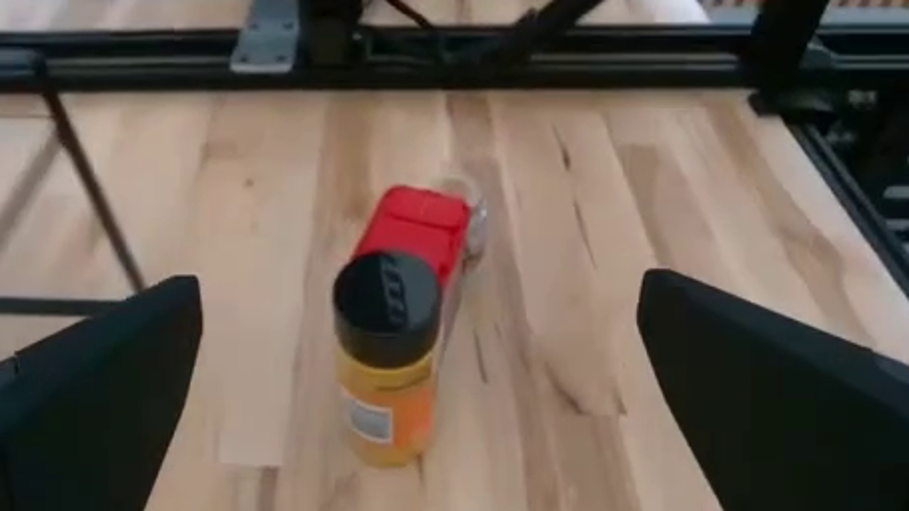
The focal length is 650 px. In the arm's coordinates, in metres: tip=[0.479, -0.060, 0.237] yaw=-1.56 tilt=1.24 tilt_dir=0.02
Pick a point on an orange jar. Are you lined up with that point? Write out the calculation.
Orange jar: pixel (391, 361)
Spot straight below the gripper: below the picture
Gap right in the picture ≈ -0.006 m
Gap up in the picture ≈ 0.083 m
Picture right, in the arm's axes = (cos(yaw), sin(yaw)) = (cos(-1.56), sin(-1.56)) = (0.011, -1.000)
Picture up, in the arm's axes = (-sin(yaw), cos(yaw)) = (1.000, 0.011)
Move = gap right * picture right + gap up * picture up = -0.006 * (0.011, -1.000) + 0.083 * (1.000, 0.011) = (0.083, 0.007) m
Goal = tip + move = (0.479, -0.060) + (0.083, 0.007) = (0.562, -0.053) m
Distance to move = sqrt(0.083^2 + 0.007^2) = 0.083 m
Lined up (within 0.02 m)? 0.083 >= 0.02, so no
